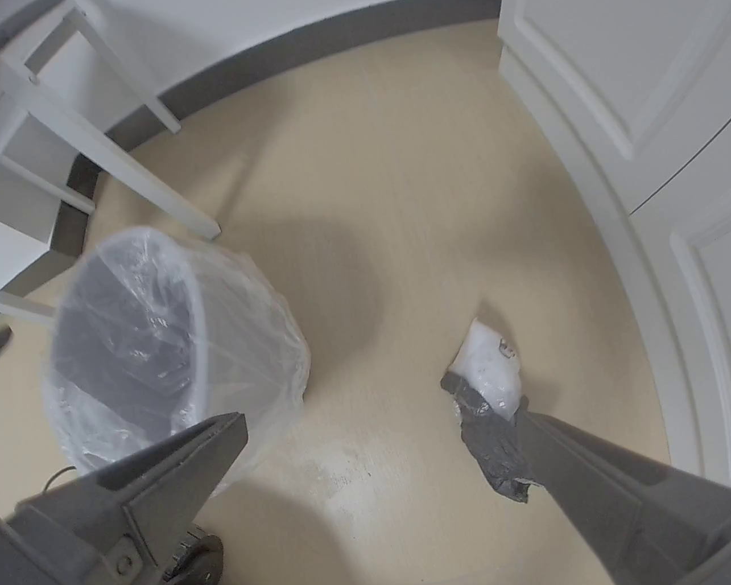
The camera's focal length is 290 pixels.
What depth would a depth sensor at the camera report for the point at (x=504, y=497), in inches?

Approx. 12.6 inches.

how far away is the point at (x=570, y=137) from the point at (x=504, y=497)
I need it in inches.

Approx. 20.5 inches.

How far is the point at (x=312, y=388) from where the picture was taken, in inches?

Approx. 15.8 inches.

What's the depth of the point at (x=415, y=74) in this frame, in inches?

Approx. 19.7 inches.

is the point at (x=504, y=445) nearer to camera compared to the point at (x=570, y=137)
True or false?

True.

